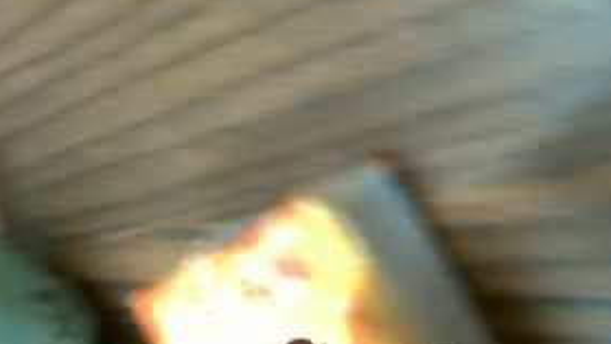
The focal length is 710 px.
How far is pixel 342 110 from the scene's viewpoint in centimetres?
13.2

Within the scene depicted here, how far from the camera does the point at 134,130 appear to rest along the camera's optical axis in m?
0.16

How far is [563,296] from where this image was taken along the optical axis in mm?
118

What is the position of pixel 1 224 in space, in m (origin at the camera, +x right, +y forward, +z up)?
(-0.081, 0.204, -0.014)

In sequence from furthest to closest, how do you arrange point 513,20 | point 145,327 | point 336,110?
point 145,327 > point 336,110 > point 513,20

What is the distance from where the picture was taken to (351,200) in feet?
0.39

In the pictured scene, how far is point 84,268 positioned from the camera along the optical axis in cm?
18.9

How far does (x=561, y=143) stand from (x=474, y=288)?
0.106 ft

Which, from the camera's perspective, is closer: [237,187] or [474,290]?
[474,290]

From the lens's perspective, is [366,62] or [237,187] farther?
[237,187]

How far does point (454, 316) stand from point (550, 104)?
4.1 centimetres

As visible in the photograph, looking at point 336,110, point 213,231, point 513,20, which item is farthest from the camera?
point 213,231

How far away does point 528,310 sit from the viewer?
12.2 centimetres

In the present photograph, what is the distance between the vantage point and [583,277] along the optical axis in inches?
4.52

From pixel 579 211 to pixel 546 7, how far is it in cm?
3.3

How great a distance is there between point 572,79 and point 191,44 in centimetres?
7.7

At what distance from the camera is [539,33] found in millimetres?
107

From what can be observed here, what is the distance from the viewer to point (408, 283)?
0.390 feet

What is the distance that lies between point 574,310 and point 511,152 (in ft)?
0.10

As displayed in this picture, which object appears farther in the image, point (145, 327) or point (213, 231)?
point (145, 327)

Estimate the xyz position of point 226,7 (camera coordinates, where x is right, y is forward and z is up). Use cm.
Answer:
(-1.5, 14.0, 3.2)

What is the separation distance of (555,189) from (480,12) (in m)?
0.03

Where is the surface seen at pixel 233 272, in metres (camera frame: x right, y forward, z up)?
(-0.011, 0.122, -0.017)
